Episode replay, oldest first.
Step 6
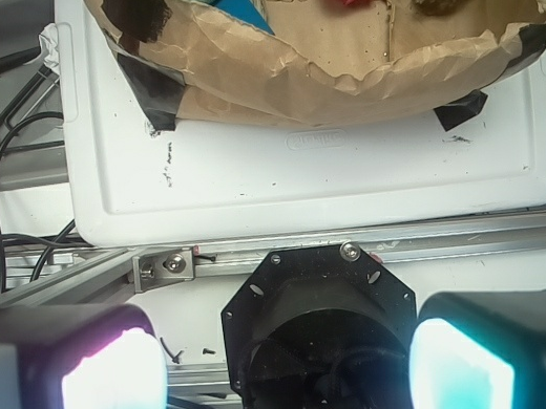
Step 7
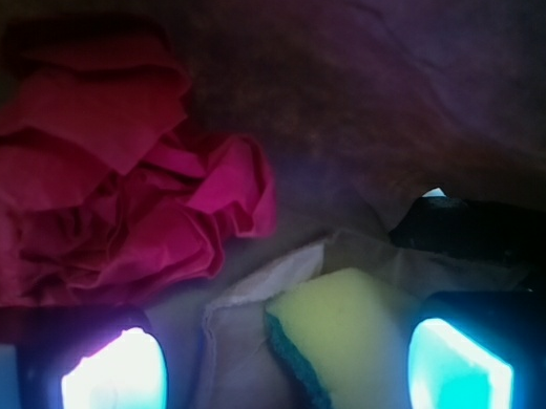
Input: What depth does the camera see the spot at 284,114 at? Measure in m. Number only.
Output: 0.091
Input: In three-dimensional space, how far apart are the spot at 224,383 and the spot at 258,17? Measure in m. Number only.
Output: 0.086
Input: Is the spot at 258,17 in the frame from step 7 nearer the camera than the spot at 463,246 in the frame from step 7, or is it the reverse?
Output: spot at 258,17 in the frame from step 7
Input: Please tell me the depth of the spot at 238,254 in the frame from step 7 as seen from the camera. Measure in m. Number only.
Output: 0.093
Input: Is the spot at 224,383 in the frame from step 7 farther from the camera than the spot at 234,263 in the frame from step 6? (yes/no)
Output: no
